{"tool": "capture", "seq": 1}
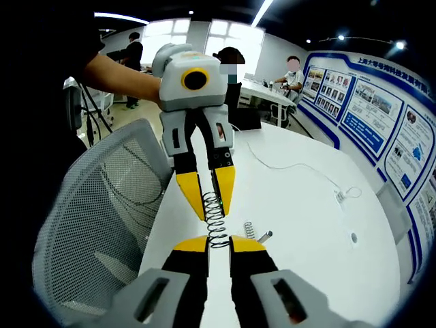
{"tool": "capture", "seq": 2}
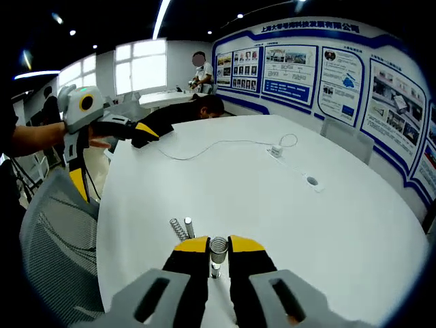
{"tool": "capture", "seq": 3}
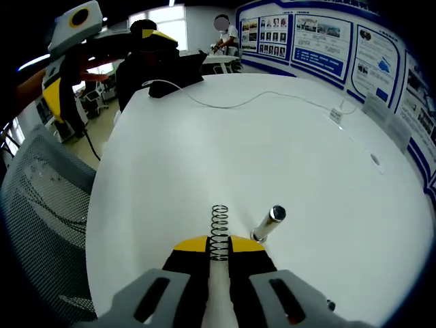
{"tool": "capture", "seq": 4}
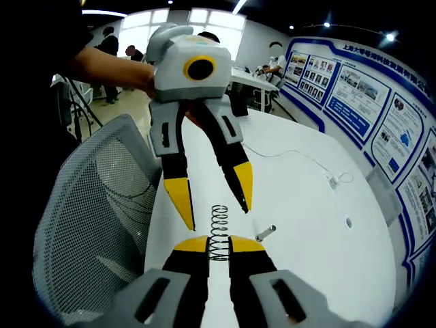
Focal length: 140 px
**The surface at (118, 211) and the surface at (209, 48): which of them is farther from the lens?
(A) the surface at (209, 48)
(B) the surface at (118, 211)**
B

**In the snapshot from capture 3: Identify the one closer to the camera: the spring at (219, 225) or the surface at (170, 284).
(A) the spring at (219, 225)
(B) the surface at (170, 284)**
B

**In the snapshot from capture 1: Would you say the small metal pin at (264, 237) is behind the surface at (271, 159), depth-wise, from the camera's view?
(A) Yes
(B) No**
B

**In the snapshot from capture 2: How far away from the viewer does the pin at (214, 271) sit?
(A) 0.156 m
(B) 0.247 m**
A

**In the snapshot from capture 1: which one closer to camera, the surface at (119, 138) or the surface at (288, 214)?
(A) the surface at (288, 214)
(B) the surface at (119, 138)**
B

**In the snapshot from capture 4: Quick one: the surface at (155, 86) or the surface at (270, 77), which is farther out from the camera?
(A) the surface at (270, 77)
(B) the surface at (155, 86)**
A

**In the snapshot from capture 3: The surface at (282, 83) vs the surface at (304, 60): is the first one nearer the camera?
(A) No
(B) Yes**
B

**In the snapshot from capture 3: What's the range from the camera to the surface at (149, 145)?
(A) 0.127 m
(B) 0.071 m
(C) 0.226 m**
C

